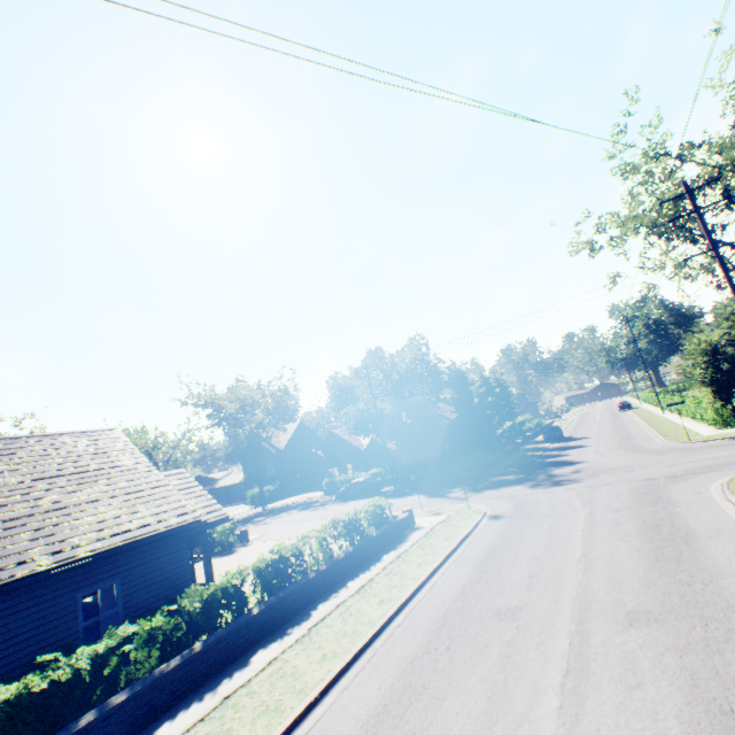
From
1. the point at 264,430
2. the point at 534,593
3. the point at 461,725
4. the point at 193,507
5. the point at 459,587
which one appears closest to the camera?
the point at 461,725

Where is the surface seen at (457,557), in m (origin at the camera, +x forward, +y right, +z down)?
(13.14, 3.22, 6.80)

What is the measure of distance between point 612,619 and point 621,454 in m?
21.0

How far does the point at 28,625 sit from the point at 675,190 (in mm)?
40884

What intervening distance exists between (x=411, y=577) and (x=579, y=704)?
6.83 meters

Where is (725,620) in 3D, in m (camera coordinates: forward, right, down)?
(6.75, 6.57, 4.65)

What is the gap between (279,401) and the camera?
182 feet

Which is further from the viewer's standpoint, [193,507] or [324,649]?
[193,507]

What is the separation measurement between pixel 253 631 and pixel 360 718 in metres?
4.90

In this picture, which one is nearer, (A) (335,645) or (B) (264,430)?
(A) (335,645)

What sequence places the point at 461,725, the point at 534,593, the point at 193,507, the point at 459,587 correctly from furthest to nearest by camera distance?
the point at 193,507, the point at 459,587, the point at 534,593, the point at 461,725

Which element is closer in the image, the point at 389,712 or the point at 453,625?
the point at 389,712

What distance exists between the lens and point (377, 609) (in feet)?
33.9

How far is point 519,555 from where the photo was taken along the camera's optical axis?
1198 cm

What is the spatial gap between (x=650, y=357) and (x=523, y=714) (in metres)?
95.0

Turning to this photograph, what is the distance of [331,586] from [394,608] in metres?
3.63

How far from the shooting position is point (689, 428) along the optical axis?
27.7 metres

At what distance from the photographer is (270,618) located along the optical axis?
1073 centimetres

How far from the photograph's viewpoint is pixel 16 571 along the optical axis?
29.2ft

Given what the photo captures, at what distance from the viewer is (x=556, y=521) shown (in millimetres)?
14344

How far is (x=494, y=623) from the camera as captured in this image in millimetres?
8445

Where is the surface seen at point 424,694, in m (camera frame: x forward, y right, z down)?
(6.71, 1.04, 5.97)

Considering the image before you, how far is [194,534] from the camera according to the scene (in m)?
13.2
